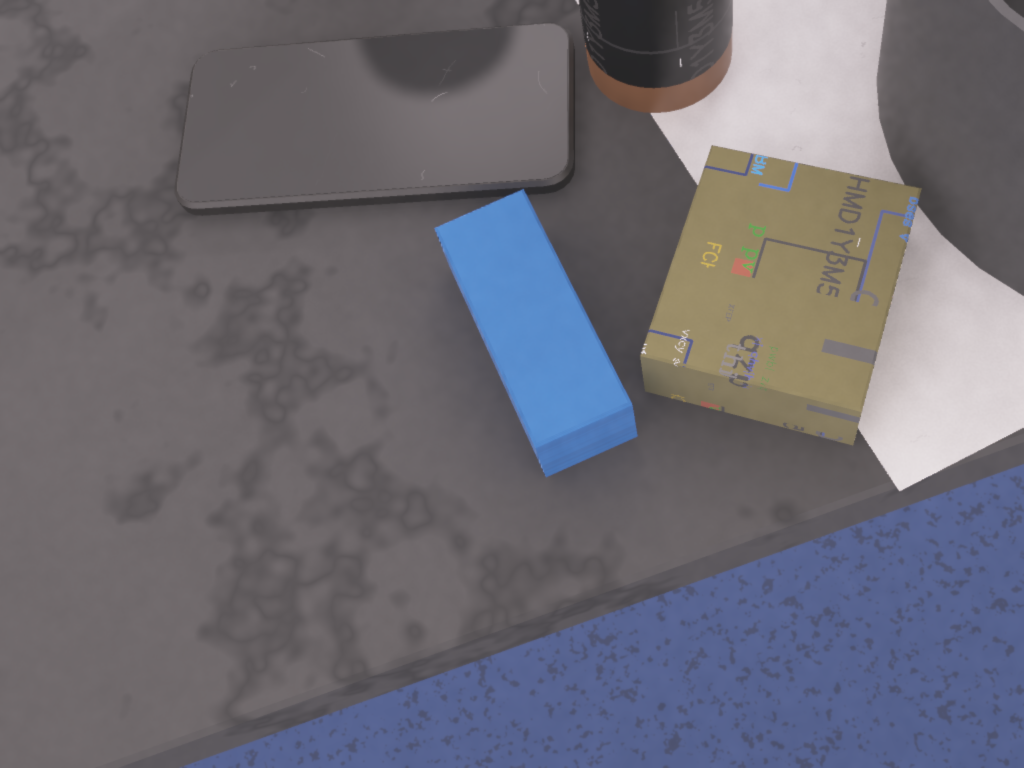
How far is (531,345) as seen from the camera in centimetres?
40.9

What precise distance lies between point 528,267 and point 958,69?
142mm

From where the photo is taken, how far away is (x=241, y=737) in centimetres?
42.0

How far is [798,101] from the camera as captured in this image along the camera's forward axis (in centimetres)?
46.4

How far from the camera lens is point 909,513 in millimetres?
1223

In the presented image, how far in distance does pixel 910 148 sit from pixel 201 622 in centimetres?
27.8

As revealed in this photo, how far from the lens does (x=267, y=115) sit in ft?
1.596

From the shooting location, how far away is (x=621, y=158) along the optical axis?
1.527 ft

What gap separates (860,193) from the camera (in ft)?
1.352

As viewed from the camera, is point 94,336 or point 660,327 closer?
point 660,327

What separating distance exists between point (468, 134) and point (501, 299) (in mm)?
83

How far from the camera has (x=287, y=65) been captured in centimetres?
49.5

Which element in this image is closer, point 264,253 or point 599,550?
point 599,550

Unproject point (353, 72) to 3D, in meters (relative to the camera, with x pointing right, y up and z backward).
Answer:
(-0.060, 0.117, -0.489)

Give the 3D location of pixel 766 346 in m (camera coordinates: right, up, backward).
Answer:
(0.078, 0.011, -0.396)

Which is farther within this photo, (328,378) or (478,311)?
(328,378)

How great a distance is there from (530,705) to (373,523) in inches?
32.39
